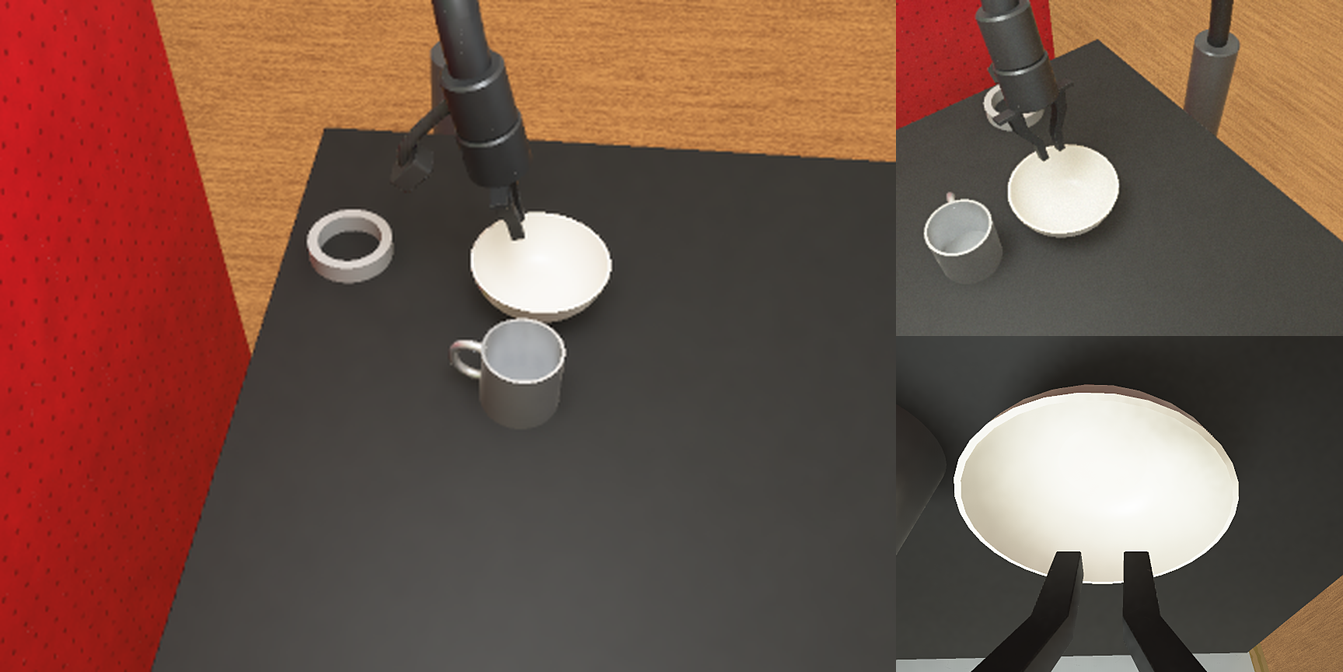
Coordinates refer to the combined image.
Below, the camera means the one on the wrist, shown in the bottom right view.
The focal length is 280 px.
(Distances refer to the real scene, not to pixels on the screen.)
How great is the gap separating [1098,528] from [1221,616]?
29.6cm

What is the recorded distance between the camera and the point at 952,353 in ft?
0.487

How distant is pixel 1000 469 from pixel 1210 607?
344 mm

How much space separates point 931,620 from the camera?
1.358 ft

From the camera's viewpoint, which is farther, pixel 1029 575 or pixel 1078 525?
pixel 1029 575

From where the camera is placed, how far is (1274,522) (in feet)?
0.843

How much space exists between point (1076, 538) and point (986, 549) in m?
0.112

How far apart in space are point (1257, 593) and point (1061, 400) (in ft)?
1.193

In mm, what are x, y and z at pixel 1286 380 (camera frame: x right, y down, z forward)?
(95, -70, 160)

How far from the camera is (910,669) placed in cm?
56.0

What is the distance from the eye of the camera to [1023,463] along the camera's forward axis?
7.28 inches

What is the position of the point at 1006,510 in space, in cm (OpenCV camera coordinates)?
(-7.6, 0.5, 19.2)

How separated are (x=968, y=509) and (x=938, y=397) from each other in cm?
6.8

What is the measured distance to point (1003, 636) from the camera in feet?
1.530

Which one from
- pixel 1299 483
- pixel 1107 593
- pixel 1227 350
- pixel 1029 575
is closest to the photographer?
pixel 1227 350

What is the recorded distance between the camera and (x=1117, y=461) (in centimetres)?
19.7

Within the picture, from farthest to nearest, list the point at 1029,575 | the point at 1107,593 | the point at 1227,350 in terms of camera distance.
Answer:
the point at 1107,593 → the point at 1029,575 → the point at 1227,350

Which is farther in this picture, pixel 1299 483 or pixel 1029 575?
pixel 1029 575

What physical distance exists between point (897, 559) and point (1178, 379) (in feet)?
1.036

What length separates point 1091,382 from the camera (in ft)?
0.527

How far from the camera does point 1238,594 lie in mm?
367

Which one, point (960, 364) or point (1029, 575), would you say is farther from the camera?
point (1029, 575)

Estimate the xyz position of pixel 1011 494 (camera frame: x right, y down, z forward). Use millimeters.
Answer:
(-72, -6, 190)
